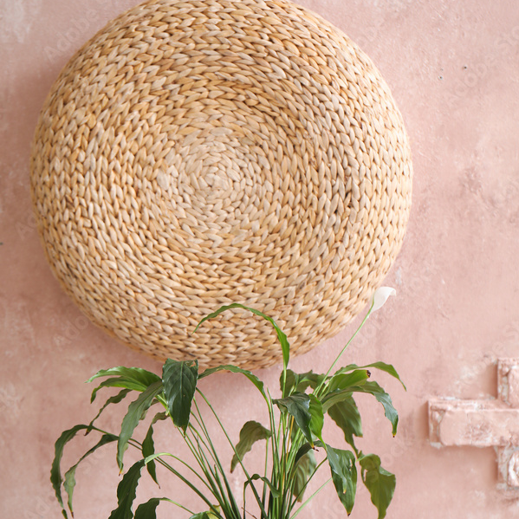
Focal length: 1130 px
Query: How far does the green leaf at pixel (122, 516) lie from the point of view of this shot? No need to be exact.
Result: About 1.5 meters
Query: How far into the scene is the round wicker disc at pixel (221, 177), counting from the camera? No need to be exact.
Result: About 1.9 meters
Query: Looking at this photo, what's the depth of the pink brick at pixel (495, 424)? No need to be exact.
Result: About 2.0 meters
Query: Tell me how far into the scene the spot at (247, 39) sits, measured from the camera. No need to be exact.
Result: About 1.8 meters
